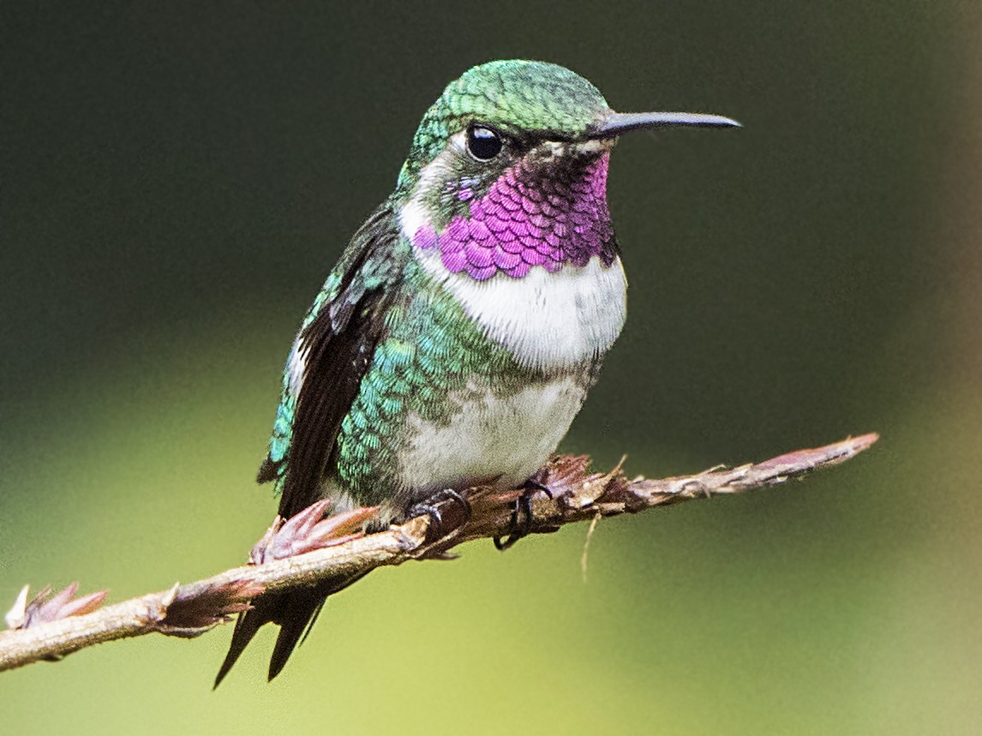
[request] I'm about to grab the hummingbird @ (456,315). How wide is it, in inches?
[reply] 1.1
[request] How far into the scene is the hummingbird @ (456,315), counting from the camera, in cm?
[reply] 17.8
